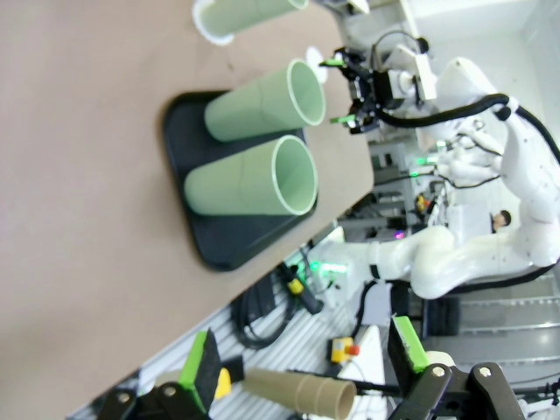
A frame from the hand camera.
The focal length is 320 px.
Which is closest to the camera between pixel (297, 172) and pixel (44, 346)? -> pixel (44, 346)
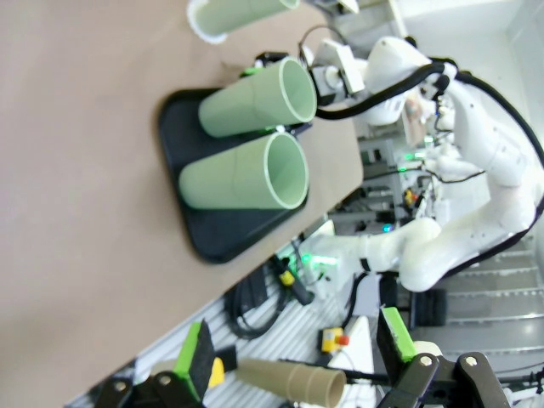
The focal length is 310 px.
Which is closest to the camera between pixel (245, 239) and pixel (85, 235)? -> pixel (85, 235)
